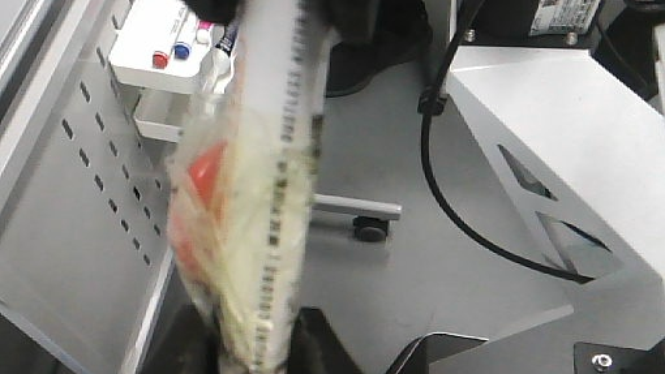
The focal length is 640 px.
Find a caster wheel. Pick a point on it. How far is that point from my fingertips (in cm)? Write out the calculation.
Where the fingertips would meet: pixel (247, 354), depth ~ 11.6 cm
Caster wheel: pixel (369, 230), depth ~ 119.9 cm
Forward = object depth - fingertip depth = 119.9 - 11.6 = 108.3 cm
Right of the fingertips ~ 22.4 cm
Down from the fingertips ~ 7.5 cm
Straight-line distance = sqrt(forward**2 + right**2 + down**2) = sqrt(108.3**2 + 22.4**2 + 7.5**2) = 110.8 cm
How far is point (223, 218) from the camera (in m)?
0.098
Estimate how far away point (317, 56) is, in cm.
8.8
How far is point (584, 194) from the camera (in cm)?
42.7
